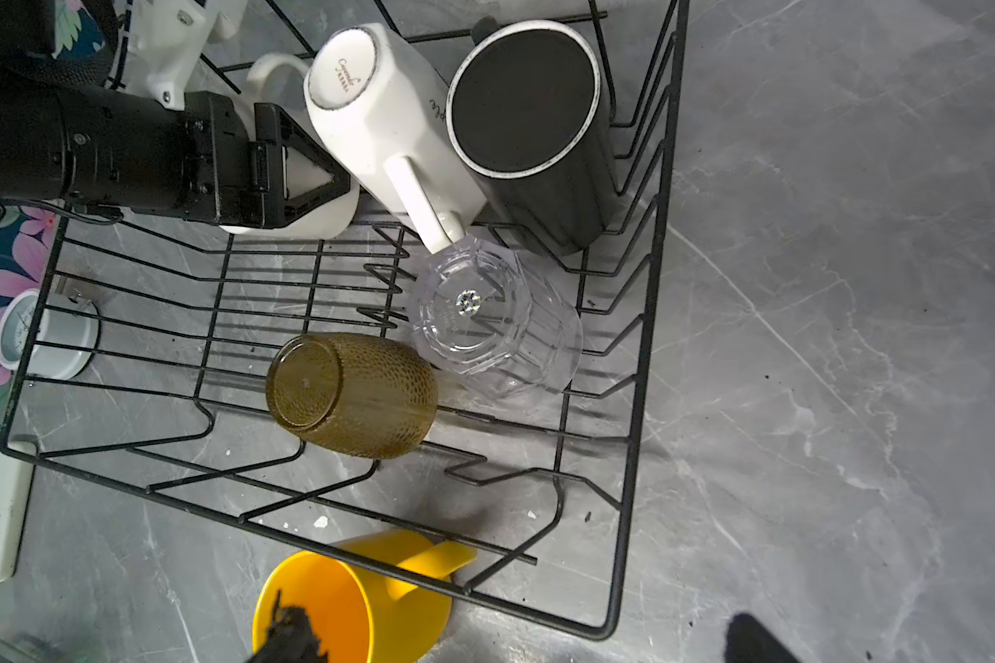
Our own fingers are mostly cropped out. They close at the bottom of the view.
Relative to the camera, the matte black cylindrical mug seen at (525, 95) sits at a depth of 23.7 centimetres.
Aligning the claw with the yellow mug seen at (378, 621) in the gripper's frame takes 7.0 centimetres to the left and 13.7 centimetres down.
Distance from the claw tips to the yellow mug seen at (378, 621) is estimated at 18.6 centimetres.
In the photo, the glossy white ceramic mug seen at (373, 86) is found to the left of the gripper.
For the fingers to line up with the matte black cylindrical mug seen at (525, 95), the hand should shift 0.7 centimetres to the right.
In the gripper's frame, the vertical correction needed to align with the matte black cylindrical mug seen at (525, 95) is 9.2 centimetres up.
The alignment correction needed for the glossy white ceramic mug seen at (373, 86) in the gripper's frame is 7.1 centimetres to the left and 9.7 centimetres up.
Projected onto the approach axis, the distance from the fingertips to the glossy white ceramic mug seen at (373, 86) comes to 22.0 centimetres.
